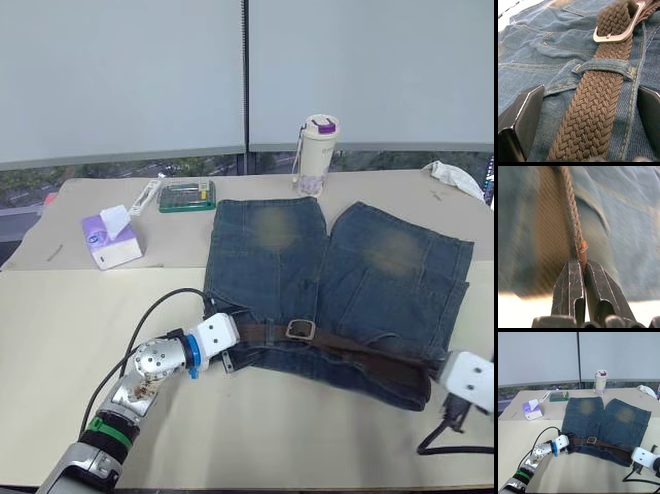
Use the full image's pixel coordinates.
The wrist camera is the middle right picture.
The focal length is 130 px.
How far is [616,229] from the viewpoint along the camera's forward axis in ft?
0.641

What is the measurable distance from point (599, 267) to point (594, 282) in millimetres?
15

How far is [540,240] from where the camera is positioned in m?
0.111

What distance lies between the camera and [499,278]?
10.3 cm

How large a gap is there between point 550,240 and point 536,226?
0.69 inches

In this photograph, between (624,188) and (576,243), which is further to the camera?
(624,188)

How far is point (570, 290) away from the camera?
62mm

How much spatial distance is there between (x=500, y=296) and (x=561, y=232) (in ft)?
0.231

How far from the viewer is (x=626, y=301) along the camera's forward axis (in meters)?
0.062

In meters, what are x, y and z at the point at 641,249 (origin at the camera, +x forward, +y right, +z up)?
(0.216, 0.100, -0.005)

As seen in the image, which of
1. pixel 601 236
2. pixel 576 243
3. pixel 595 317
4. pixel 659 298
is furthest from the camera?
pixel 659 298

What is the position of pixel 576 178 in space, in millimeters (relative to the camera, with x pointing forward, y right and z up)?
(168, -3, 87)

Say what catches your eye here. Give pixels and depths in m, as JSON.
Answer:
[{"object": "braided belt", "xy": [574, 220], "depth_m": 0.100}]

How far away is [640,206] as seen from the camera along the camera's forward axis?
240mm

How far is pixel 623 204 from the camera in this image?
216mm

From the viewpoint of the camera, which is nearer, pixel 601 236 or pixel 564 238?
pixel 564 238

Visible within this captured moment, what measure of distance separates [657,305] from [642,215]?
151 mm

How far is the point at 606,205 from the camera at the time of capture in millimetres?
194
